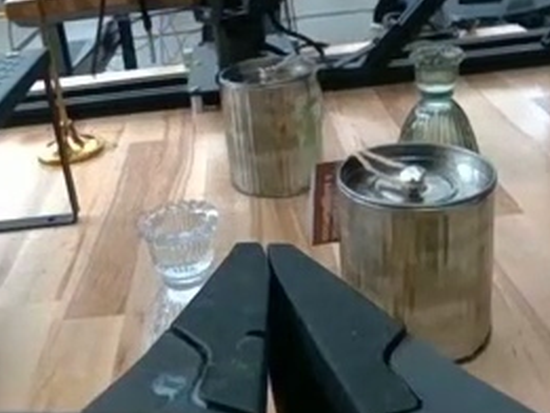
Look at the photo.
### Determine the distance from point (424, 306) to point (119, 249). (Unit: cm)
23.7 cm

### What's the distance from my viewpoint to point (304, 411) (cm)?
8.1 cm

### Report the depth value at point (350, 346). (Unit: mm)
74 mm

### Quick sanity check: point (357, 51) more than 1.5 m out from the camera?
no

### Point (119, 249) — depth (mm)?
491 mm

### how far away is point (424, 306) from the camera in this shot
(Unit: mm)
345 mm

